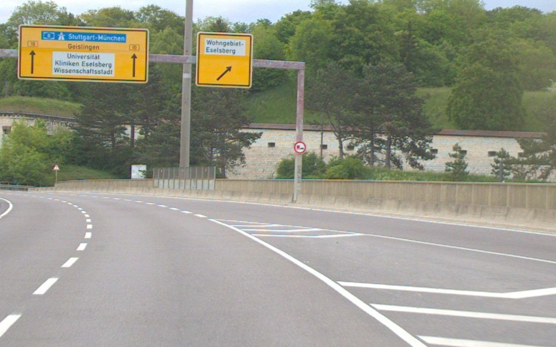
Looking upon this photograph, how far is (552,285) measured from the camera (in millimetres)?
23111

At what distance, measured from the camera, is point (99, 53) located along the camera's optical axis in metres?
76.9

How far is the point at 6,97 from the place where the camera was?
76.6 meters

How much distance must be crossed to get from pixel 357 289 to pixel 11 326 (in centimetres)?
641

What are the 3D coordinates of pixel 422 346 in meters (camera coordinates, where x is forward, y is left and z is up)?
(15.10, -1.26, -1.50)

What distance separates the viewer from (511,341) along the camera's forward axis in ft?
51.2

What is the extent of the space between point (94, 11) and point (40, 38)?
2669mm

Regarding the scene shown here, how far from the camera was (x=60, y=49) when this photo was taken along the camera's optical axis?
7671 centimetres

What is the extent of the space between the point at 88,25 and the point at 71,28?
0.74 meters

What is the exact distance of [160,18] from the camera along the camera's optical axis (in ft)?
254

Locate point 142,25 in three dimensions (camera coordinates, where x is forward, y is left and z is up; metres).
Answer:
(77.01, 6.03, 6.54)

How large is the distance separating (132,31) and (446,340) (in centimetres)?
6243

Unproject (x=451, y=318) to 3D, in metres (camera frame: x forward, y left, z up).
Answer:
(18.15, -1.82, -1.51)

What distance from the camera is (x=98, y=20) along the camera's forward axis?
7688 cm

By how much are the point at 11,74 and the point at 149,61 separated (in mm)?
6151

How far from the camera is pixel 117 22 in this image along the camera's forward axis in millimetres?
76988

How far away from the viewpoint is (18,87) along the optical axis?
3015 inches

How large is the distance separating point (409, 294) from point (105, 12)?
56.9 metres
